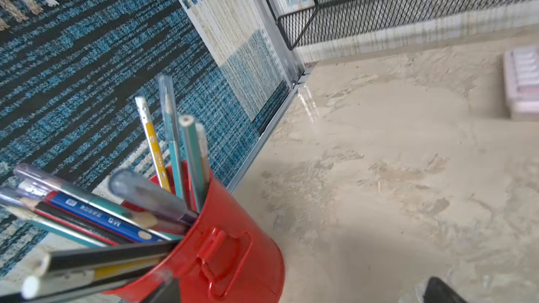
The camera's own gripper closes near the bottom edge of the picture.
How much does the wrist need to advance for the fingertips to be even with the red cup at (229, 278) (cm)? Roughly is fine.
5
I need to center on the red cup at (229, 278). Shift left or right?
left
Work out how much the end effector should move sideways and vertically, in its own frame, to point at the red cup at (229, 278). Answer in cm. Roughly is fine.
left: 5, then down: 7
